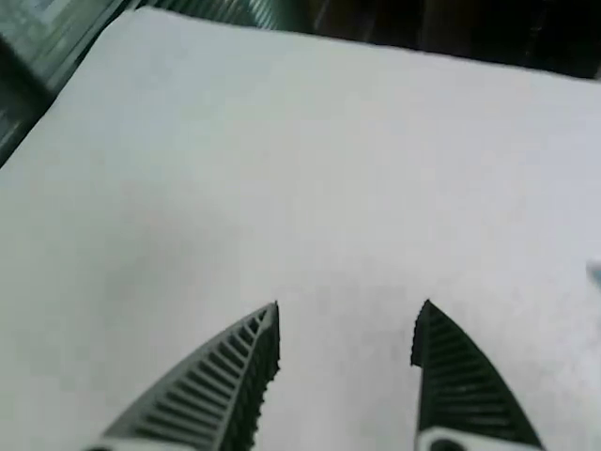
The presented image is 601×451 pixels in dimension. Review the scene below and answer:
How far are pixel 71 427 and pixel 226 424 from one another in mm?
323

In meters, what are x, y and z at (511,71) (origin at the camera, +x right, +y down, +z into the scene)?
(0.233, -0.173, 0.475)

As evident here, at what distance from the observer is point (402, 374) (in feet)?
1.102

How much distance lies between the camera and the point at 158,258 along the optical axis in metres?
0.394

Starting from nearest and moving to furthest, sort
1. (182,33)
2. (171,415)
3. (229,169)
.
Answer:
(171,415) < (229,169) < (182,33)

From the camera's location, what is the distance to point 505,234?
0.387m

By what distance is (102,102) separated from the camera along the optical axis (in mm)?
495

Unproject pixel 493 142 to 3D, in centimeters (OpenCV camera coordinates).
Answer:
(19.5, -8.7, 43.4)

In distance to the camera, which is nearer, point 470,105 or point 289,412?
point 289,412

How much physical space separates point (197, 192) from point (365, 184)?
6.64 inches

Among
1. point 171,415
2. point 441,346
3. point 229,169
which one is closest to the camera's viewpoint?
point 171,415

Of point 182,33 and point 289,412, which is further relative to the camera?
point 182,33

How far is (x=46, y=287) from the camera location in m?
0.387

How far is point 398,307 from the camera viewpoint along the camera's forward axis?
0.361 metres

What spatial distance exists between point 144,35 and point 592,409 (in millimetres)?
616

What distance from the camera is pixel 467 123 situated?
0.448 m

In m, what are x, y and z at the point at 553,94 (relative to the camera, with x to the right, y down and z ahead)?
(0.271, -0.143, 0.459)

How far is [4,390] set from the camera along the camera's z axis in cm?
34.7

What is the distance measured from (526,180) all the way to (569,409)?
0.205 m

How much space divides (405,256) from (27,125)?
0.449 metres

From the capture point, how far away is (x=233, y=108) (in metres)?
0.478

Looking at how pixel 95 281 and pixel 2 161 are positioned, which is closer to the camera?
pixel 95 281

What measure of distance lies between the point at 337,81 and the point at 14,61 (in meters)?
0.358
